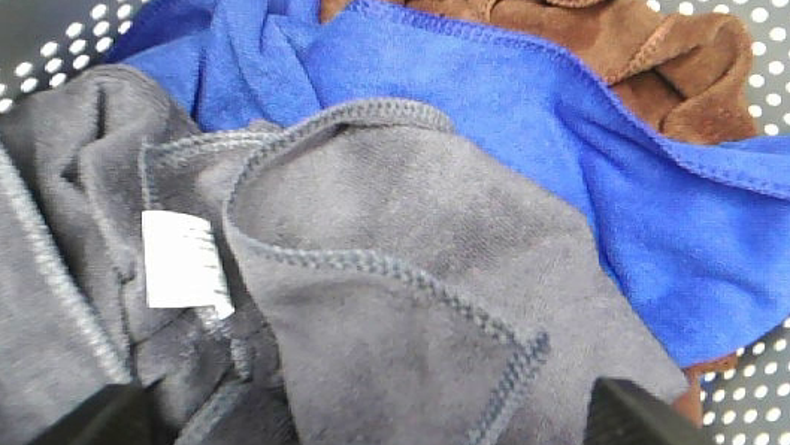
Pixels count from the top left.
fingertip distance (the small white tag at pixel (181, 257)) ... 0.098 metres
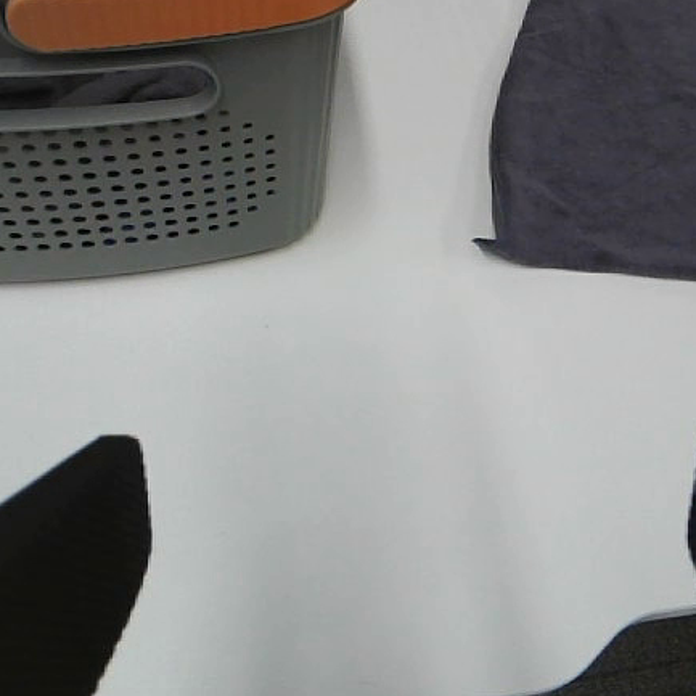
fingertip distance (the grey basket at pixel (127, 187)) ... 0.300 metres
